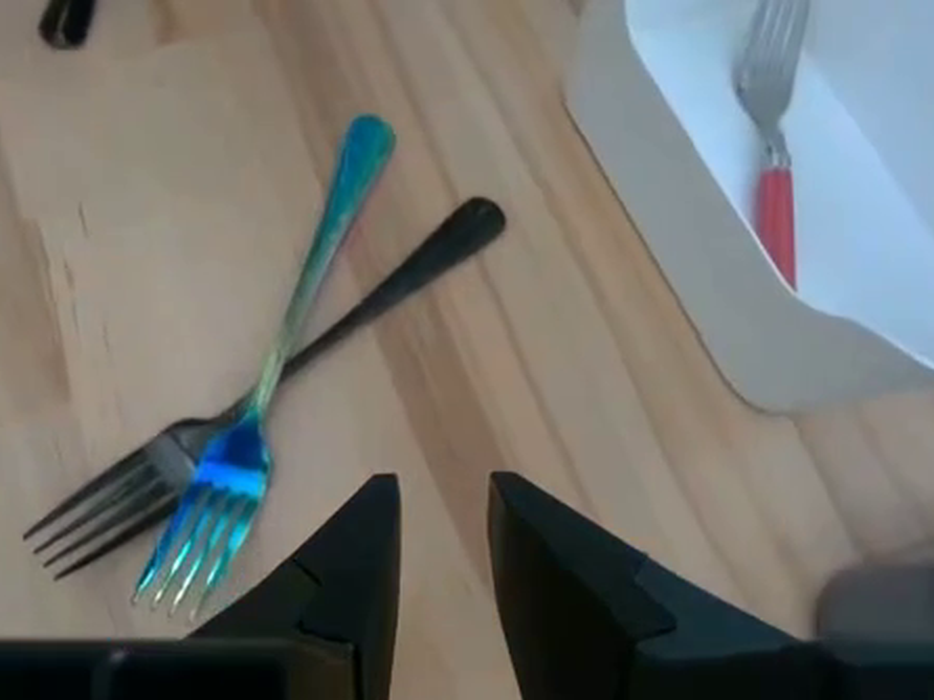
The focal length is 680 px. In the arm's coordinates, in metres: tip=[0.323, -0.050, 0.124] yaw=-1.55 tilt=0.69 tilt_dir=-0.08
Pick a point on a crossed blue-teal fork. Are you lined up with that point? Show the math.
Crossed blue-teal fork: at (271, 378)
Spot straight below the gripper: (383, 555)
Offset right in the image ~ -0.041 m
Offset up in the image ~ 0.060 m
Image right, in the arm's axes = (cos(yaw), sin(yaw)) = (cos(-1.55), sin(-1.55)) = (0.021, -1.000)
Image up, in the arm's axes = (-sin(yaw), cos(yaw)) = (1.000, 0.021)
Move = offset right * image right + offset up * image up = -0.041 * (0.021, -1.000) + 0.060 * (1.000, 0.021) = (0.059, 0.042) m
New position = tip + move = (0.323, -0.050) + (0.059, 0.042) = (0.382, -0.008) m
Length of the move = sqrt(0.059**2 + 0.042**2) = 0.072 m
Lined up (within 0.02 m)? 0.072 >= 0.02, so no
